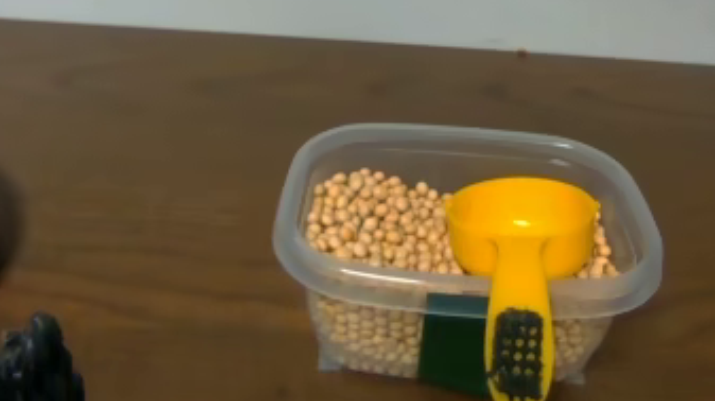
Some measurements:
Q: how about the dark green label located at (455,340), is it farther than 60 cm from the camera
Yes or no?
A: no
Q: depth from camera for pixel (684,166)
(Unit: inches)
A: roughly 17.9 in
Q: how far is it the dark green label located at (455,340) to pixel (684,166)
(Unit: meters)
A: roughly 0.270 m
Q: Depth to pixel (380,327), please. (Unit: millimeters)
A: roughly 279 mm
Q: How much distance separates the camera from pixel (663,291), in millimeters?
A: roughly 357 mm
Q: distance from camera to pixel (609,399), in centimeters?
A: roughly 30.3 cm
